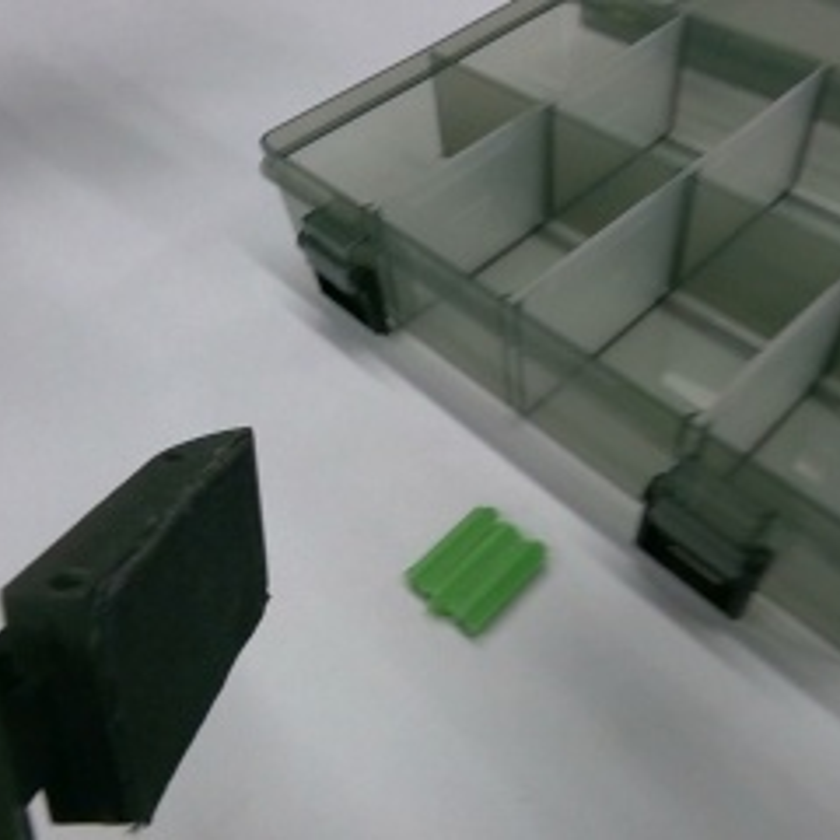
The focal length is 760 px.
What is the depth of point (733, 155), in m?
0.197
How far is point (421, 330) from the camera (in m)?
0.204
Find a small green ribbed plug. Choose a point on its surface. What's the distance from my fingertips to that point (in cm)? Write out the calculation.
Where the fingertips would meet: pixel (555, 463), depth ≈ 11.2 cm
Small green ribbed plug: pixel (477, 568), depth ≈ 16.8 cm
Forward = object depth - fingertip depth = 16.8 - 11.2 = 5.6 cm
Right of the fingertips ≈ -1.3 cm
Down from the fingertips ≈ 2.6 cm
Total distance = sqrt(forward^2 + right^2 + down^2) = sqrt(5.6^2 + (-1.3)^2 + 2.6^2) = 6.3 cm
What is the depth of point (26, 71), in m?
0.325
